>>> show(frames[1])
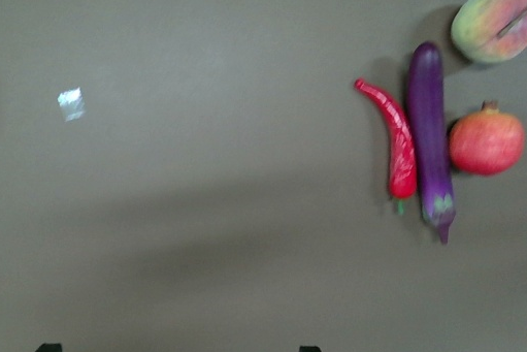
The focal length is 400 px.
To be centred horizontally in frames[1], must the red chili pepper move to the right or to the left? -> left
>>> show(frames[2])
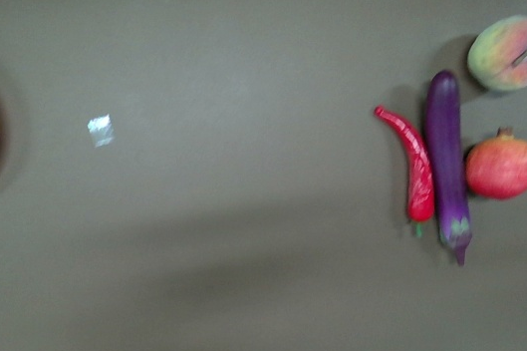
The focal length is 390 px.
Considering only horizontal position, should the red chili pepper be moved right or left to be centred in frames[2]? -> left
